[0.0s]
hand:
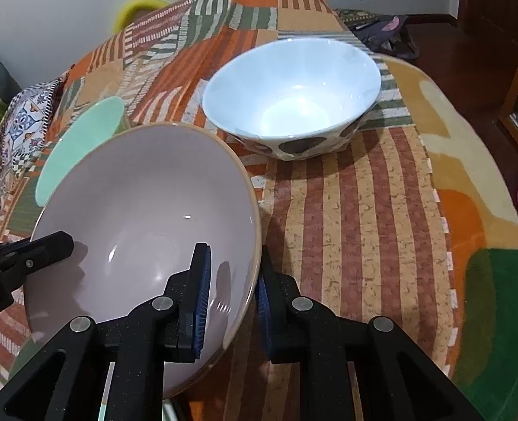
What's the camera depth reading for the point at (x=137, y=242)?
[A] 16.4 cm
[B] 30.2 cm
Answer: A
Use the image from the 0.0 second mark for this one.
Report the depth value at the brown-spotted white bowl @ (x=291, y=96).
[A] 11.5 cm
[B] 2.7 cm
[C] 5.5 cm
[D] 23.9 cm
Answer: D
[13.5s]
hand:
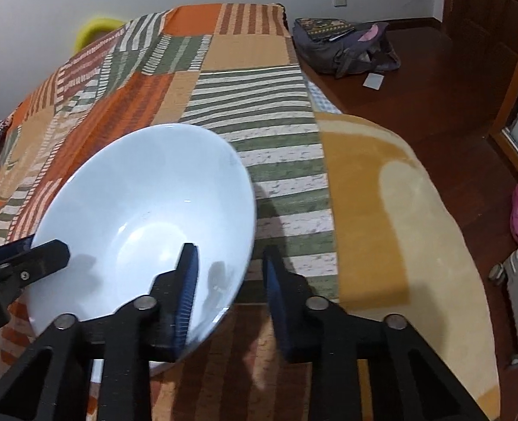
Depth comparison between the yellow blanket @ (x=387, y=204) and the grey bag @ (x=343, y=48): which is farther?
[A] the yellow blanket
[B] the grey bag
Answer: B
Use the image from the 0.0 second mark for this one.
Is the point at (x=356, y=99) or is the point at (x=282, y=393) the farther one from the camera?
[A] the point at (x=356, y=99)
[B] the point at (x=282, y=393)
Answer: A
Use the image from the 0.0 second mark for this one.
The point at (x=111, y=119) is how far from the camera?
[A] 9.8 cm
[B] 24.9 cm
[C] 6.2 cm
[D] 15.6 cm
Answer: B
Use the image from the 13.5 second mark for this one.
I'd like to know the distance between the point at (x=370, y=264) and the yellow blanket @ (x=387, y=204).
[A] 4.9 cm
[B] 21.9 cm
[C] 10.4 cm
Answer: A
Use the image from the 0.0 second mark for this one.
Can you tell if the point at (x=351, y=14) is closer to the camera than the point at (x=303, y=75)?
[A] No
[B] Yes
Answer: A
